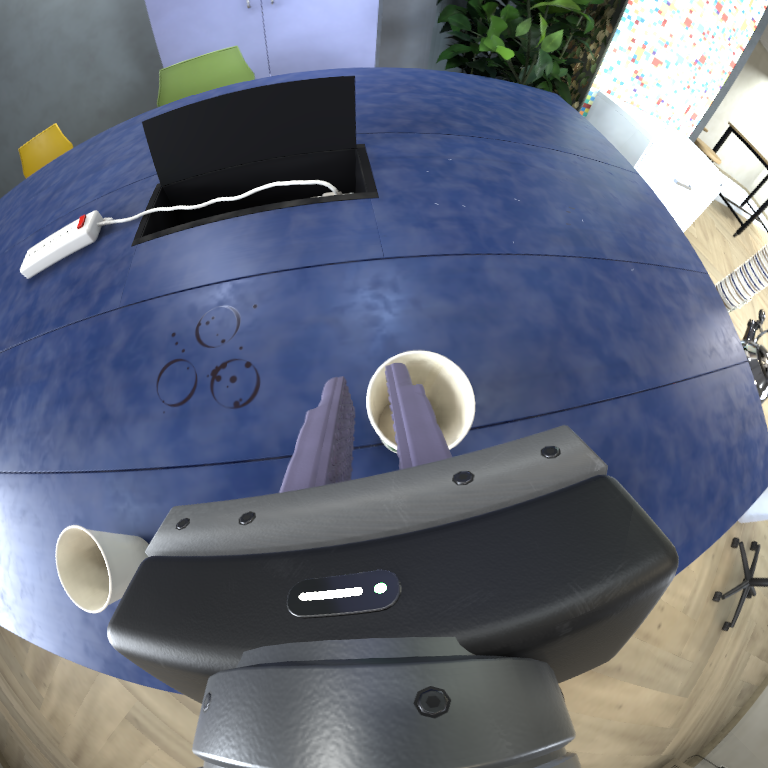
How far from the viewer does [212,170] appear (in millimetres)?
427

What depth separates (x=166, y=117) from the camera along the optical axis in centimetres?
32.1

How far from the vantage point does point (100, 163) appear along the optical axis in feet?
1.548

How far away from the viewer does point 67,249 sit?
35.1 centimetres

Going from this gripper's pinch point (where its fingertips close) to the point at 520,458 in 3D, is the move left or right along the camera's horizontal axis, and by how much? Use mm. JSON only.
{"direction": "right", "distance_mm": 38}

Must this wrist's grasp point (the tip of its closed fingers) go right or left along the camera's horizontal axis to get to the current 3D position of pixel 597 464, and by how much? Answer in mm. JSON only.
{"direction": "right", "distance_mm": 52}

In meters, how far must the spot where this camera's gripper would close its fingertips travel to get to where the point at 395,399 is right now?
0.050

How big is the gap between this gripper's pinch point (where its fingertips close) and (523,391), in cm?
21.0

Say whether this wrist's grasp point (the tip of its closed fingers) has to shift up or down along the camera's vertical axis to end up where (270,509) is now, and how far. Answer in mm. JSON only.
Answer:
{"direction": "down", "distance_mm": 26}

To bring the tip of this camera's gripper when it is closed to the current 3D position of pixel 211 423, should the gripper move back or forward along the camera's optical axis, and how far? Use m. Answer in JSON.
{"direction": "forward", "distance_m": 0.111}

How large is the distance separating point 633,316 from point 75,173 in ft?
4.159

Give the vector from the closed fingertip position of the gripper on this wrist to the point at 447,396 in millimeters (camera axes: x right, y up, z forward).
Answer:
(60, -7, 81)

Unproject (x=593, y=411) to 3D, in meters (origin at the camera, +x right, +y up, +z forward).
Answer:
(0.239, -0.031, 0.325)

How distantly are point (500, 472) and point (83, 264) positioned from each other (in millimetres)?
635

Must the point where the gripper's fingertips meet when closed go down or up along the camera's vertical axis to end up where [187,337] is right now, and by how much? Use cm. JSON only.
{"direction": "up", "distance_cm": 5.6}

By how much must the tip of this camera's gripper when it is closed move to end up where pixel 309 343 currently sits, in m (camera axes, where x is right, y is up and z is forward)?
(-0.068, 0.045, 0.145)

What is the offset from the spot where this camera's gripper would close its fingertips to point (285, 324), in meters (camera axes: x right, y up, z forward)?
(-0.096, 0.066, 0.151)

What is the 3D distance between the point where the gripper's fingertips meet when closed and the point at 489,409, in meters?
0.176

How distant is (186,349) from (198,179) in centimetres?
35.3

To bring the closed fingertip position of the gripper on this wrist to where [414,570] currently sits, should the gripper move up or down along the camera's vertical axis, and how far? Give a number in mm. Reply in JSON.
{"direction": "down", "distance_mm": 27}
